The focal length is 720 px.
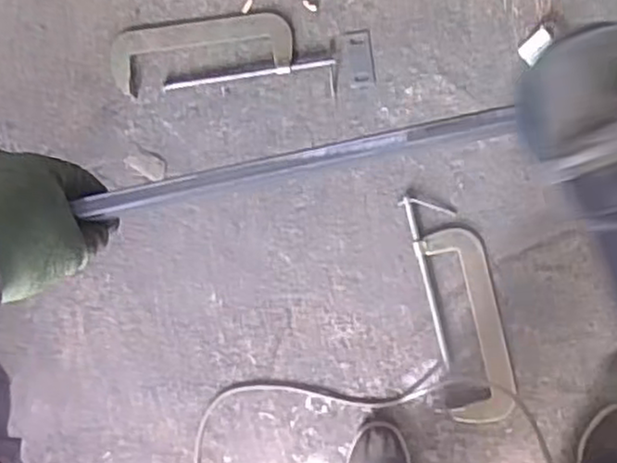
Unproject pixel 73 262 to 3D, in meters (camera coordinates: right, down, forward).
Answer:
(-0.144, 0.019, 0.445)

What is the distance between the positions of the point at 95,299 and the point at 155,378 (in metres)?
0.18

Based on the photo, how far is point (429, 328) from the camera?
4.020 feet

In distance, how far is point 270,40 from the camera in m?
1.31

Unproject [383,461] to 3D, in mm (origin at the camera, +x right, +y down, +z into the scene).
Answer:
(121, 372, 1165)

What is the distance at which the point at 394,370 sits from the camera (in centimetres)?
123.7

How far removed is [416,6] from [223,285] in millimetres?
603

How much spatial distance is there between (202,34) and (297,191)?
34.2cm

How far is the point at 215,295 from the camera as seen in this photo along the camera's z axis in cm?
129.0

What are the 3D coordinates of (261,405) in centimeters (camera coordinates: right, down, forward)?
(-8.2, 30.4, 126.5)

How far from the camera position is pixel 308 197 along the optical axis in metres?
1.28

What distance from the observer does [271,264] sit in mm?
1281

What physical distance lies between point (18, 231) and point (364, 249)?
890mm

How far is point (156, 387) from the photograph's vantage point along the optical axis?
1288 millimetres

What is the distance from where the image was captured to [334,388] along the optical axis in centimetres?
124.6

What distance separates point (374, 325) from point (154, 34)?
0.67 metres

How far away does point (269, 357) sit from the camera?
127.0 cm

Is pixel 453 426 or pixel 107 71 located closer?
pixel 453 426

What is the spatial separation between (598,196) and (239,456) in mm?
1068
